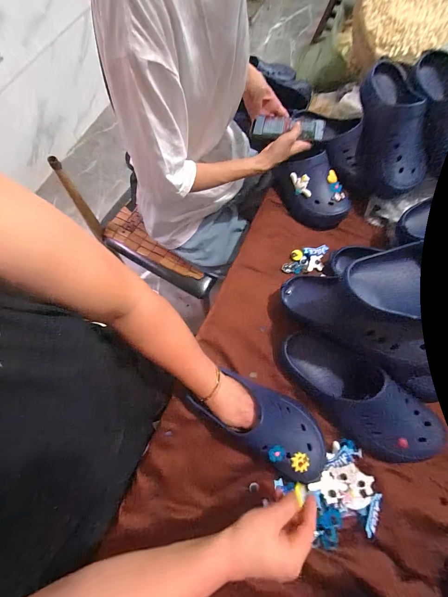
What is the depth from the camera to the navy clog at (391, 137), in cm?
54.0
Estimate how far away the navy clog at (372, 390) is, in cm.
44.3
